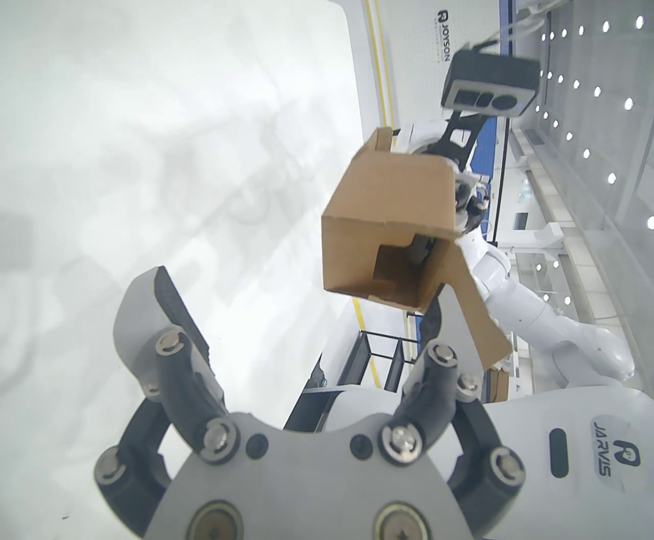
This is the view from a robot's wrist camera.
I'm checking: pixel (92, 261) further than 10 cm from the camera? yep
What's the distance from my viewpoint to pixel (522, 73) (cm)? Roughly 16.6 cm from the viewpoint.
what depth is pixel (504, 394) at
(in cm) Looks like 153.5 cm.
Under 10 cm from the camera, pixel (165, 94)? nope
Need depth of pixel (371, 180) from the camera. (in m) 0.180 m or so.
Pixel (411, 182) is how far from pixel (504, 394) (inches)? Roughly 78.8 in.
